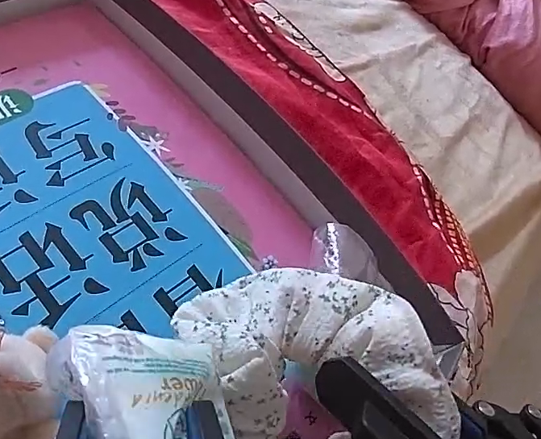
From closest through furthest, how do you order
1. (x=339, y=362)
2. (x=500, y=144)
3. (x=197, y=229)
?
(x=339, y=362)
(x=197, y=229)
(x=500, y=144)

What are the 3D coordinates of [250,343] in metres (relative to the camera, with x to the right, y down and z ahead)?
(-0.006, 0.040, 0.158)

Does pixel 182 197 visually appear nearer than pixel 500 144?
Yes

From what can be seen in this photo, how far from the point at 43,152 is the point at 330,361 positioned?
0.153 m

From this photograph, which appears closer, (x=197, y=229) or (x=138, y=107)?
(x=197, y=229)

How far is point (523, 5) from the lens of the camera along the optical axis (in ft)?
1.878

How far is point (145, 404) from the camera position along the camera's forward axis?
110 millimetres

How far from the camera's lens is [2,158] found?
195 mm

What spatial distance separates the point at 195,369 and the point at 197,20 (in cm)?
26.3

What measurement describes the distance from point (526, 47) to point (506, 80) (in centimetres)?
5.4

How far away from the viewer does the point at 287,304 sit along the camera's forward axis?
0.172m

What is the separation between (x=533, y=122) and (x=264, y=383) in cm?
60.0

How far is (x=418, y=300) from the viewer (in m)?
0.244

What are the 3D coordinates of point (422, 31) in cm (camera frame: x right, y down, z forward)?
(18.9, -22.2, 54.2)

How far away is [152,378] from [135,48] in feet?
0.715

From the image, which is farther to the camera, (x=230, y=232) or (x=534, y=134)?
(x=534, y=134)

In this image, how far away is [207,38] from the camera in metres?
0.314

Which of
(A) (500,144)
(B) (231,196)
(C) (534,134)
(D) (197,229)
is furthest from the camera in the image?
(C) (534,134)

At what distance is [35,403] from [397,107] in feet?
1.167

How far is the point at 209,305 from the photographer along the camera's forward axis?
0.174 m

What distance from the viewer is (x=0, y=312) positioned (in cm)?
16.1

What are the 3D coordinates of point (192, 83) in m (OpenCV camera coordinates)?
(-0.041, -0.077, 0.271)

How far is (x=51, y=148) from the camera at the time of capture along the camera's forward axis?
21.0 centimetres
